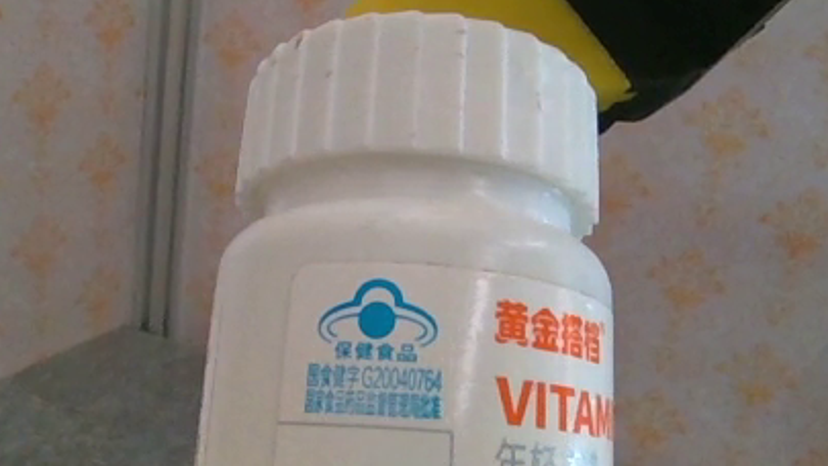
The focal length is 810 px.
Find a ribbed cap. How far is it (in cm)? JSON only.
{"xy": [420, 121], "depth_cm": 7.3}
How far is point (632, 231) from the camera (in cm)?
63.9
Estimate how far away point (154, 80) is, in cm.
73.6
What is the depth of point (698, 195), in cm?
61.5
